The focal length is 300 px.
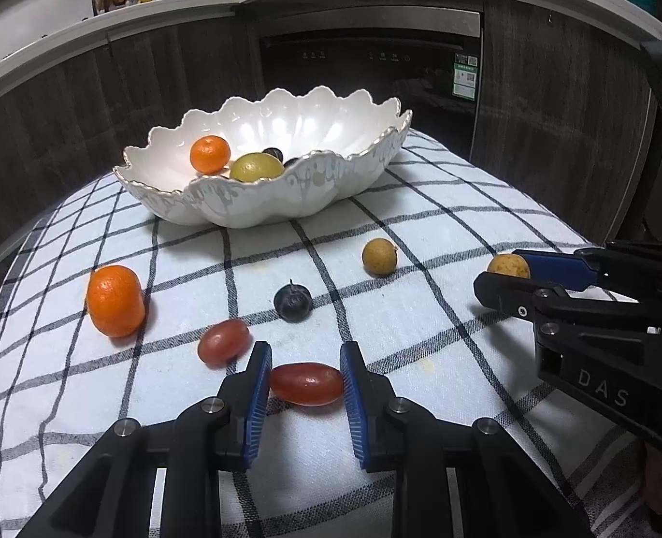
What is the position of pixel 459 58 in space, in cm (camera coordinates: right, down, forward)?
(23.9, -37.5, 39.8)

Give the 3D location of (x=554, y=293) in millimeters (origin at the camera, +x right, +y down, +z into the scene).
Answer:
(94, 9, 98)

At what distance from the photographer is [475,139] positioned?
484 mm

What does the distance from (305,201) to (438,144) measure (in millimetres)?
269

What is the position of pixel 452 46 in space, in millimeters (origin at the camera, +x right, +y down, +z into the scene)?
(228, -397, 390)

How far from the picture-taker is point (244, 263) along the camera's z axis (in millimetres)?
200

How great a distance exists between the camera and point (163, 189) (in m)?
0.252

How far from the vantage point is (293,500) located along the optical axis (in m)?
0.091

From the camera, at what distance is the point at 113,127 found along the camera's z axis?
1.634 feet

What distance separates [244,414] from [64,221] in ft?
1.278

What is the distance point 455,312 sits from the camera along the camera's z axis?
16.0 cm

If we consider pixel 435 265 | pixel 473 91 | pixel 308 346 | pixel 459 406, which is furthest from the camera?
pixel 473 91

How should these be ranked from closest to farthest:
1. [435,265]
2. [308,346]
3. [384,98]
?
[308,346], [435,265], [384,98]

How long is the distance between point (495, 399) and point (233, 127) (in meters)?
0.394

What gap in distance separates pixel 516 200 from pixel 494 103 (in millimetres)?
305

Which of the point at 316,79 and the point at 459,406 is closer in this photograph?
the point at 459,406

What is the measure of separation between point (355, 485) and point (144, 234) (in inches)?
10.16

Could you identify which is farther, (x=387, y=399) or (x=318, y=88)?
(x=318, y=88)

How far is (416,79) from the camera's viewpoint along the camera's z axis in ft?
1.586

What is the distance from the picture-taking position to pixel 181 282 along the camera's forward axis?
0.188 metres

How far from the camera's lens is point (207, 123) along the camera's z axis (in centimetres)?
33.1

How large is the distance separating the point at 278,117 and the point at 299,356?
1.075 feet
